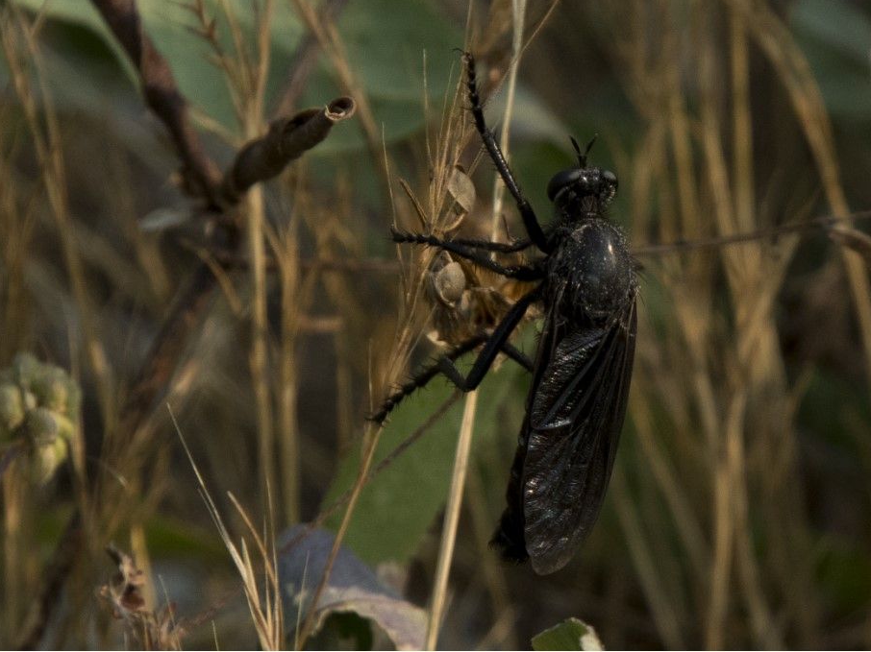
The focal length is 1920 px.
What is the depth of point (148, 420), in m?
0.133
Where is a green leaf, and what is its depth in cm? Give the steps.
Pixel: (416, 469)
Opposite edges: (351, 546), (503, 364)
Size in the image = √((503 - 351)² + (546 - 364)²) = 237 px
Physical size ≈ 1.6 cm
Depth = focal length · physical size / size in the image = 1920 · 1.6 / 237 = 13.0 cm
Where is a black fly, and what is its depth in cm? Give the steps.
Pixel: (562, 356)
Opposite edges: (467, 53), (559, 568)
Size in the image = √((559 - 467)² + (568 - 53)²) = 523 px
Physical size ≈ 3.5 cm
Depth = focal length · physical size / size in the image = 1920 · 3.5 / 523 = 12.8 cm
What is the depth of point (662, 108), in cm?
16.5
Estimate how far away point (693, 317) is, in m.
0.152
